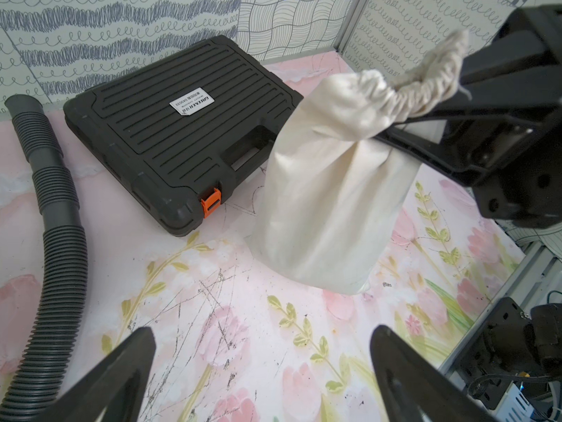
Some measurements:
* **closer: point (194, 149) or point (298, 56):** Point (194, 149).
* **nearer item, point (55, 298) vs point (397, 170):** Point (397, 170).
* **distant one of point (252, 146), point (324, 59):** Point (324, 59).
